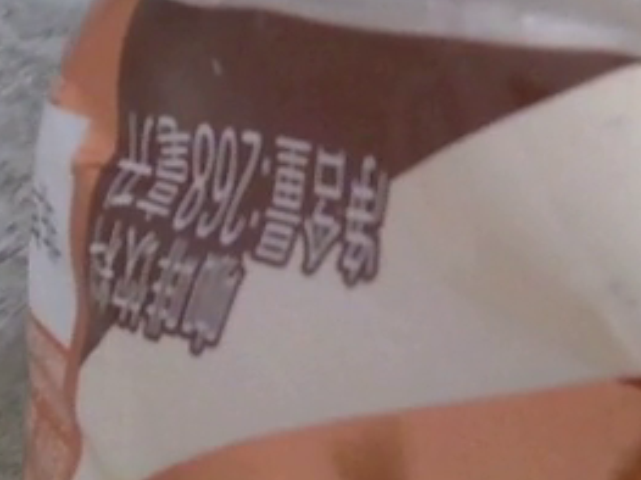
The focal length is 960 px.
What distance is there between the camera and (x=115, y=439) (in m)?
0.057

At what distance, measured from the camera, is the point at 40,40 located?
0.308 feet

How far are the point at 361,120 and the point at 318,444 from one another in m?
0.018

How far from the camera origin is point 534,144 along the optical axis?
52 mm

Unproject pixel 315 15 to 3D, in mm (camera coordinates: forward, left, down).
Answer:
(57, 0, -13)

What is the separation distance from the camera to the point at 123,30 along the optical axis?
61 mm

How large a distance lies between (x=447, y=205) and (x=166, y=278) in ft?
0.056

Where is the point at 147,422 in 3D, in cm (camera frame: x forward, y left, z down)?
(5.6, 1.0, 1.1)

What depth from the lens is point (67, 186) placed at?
0.201 ft

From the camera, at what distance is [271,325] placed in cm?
5.5

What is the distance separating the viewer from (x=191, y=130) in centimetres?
5.8

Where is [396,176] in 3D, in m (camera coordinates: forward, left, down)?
(0.054, -0.004, -0.004)

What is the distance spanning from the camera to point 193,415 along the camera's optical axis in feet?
0.182

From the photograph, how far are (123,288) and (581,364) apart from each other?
2.7cm

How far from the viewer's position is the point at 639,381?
51mm

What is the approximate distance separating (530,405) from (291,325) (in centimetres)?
1.4

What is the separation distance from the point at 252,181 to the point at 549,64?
1.8 cm

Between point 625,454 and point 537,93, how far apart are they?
20mm
